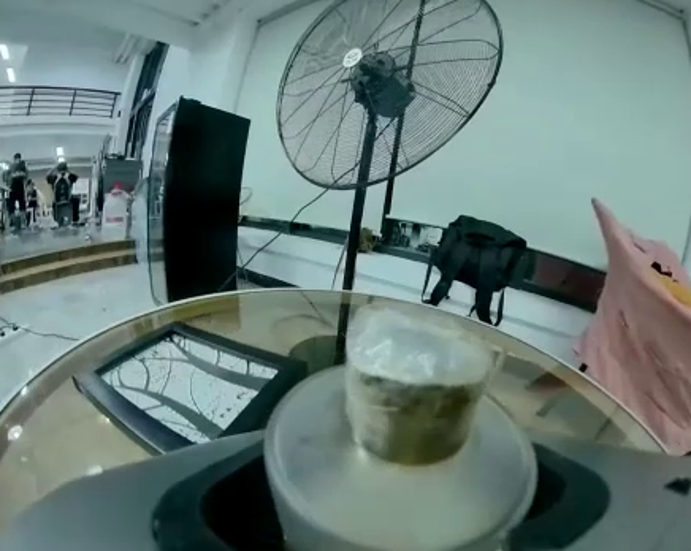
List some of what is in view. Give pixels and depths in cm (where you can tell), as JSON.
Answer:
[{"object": "dark framed panel", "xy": [183, 376]}, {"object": "black bag", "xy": [476, 257], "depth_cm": 102.3}, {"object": "tall fan", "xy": [385, 72]}]

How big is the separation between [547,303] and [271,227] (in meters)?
2.176

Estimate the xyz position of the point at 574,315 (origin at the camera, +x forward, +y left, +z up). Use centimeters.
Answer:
(89.7, -118.5, -18.3)

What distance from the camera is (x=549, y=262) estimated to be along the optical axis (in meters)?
1.034

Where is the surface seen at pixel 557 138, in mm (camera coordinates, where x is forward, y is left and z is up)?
(888, -1058, 770)

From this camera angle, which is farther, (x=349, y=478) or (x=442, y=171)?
(x=442, y=171)

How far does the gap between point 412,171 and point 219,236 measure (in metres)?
1.152

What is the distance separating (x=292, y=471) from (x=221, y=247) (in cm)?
141.5

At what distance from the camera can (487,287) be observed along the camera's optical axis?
3.258ft

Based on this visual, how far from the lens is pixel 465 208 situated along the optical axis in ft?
4.010

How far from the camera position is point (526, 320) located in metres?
0.944

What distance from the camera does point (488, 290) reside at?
99.1 centimetres

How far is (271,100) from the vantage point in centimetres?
193.3

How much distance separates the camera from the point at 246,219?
2329 mm

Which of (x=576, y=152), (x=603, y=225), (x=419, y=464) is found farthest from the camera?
(x=576, y=152)

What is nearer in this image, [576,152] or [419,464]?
[419,464]

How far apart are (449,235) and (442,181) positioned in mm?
353

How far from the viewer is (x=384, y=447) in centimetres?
5.9
